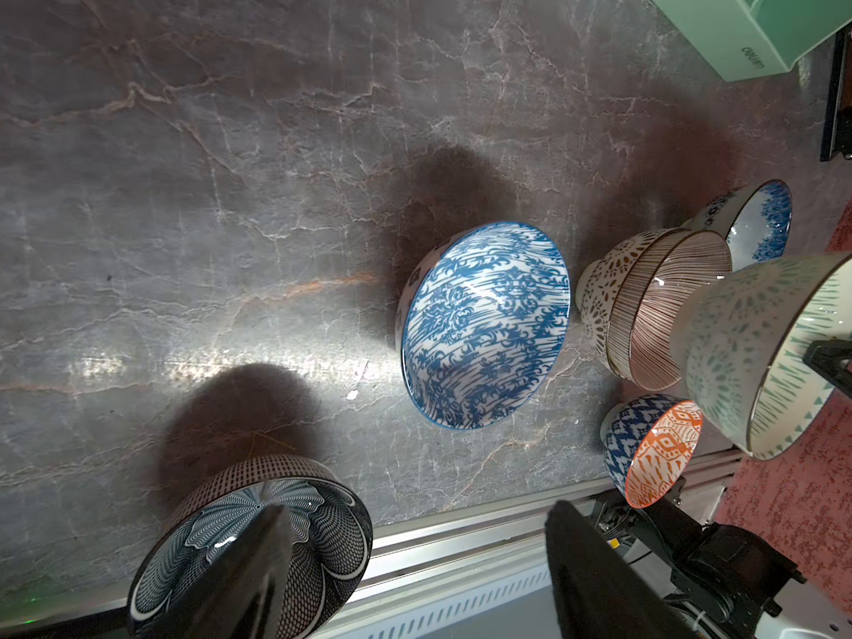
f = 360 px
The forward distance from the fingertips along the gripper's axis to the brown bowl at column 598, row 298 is 17.5 cm.
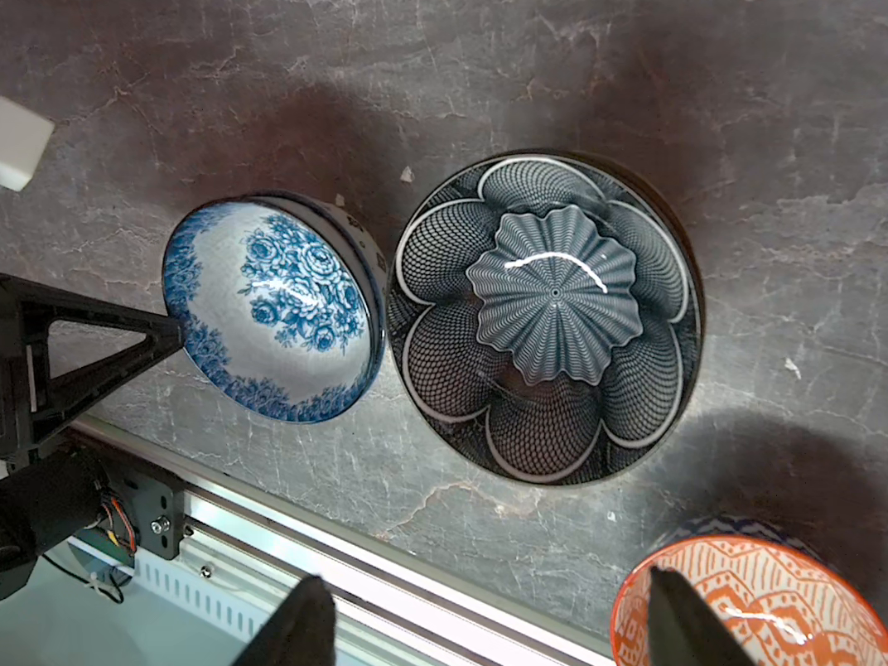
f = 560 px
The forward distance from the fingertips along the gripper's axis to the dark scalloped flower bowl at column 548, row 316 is 14.9 cm.
